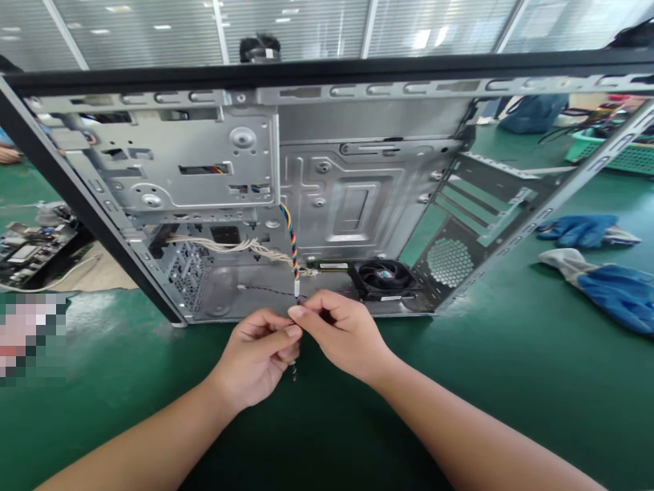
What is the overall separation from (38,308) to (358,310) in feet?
1.680

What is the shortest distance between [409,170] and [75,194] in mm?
372

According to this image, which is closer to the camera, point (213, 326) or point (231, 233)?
point (213, 326)

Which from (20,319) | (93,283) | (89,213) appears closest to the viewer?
(89,213)

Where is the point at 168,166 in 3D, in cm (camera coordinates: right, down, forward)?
(-11.2, -7.5, 16.1)

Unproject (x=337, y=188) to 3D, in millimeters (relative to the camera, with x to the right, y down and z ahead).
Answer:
(11, -108, 376)

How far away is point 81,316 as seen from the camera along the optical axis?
333 mm

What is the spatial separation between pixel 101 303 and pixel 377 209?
512 millimetres

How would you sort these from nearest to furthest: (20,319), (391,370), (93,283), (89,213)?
(89,213)
(391,370)
(20,319)
(93,283)

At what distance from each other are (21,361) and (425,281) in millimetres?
679

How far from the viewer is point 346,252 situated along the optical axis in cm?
49.7

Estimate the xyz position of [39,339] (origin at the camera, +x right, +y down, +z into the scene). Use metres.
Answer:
(-0.479, 0.210, 0.322)

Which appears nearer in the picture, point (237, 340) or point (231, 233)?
point (237, 340)

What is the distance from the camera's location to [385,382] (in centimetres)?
24.1

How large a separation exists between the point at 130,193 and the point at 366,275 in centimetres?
34.1

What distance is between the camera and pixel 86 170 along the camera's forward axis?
0.143m

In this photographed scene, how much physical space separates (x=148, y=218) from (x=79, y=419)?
31.0 cm

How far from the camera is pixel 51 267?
425 millimetres

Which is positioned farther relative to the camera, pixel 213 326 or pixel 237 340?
pixel 213 326

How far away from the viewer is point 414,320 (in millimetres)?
419

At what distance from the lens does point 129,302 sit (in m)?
0.370

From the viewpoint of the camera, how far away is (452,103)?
32.4cm

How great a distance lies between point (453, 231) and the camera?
385mm
